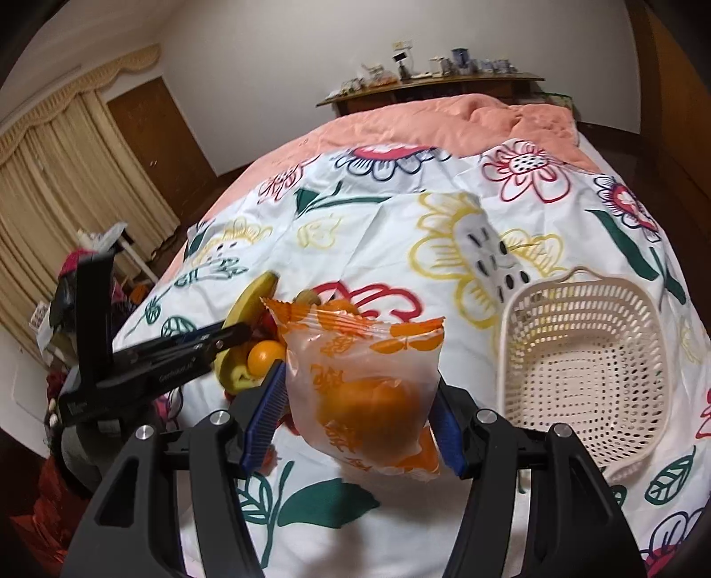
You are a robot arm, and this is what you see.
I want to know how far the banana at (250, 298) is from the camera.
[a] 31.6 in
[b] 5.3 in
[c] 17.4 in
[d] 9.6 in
d
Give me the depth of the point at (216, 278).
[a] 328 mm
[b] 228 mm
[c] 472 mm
a
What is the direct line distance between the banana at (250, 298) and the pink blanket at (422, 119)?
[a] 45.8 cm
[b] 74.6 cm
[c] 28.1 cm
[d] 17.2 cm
b
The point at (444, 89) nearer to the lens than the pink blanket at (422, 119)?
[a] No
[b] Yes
a
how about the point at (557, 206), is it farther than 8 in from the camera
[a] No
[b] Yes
b
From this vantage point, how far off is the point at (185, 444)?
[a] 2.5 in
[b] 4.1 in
a
